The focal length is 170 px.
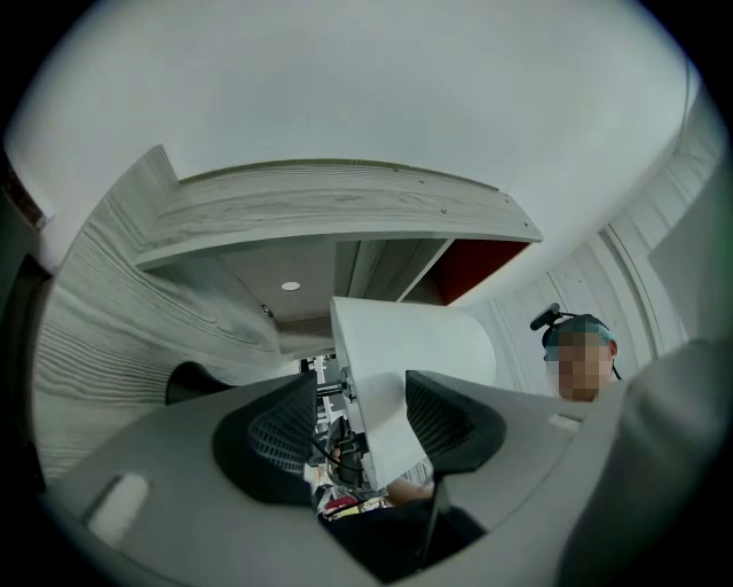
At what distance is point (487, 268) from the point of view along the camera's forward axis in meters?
0.342

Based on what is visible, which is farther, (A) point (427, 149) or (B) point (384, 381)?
(A) point (427, 149)

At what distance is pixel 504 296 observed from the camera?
5.751 feet

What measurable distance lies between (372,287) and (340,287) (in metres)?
0.103

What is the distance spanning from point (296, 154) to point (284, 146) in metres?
0.017

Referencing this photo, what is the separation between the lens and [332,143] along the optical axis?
0.170 meters

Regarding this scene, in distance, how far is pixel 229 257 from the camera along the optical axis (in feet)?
0.939

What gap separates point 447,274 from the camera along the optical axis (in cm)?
47.4

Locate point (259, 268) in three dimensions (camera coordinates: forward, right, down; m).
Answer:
(0.345, -0.238, -0.049)

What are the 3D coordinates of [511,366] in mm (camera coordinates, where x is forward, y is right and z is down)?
(1672, 1783, 933)

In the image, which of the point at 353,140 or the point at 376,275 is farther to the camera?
the point at 376,275

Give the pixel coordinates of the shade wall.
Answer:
[411,343]

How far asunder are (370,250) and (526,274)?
1.368 m

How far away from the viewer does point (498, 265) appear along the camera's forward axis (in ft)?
1.024

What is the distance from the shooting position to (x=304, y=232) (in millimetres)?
125

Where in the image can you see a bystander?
(577, 343)

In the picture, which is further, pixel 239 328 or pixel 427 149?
pixel 239 328

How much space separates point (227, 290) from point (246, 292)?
0.351ft

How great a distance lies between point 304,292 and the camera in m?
0.493
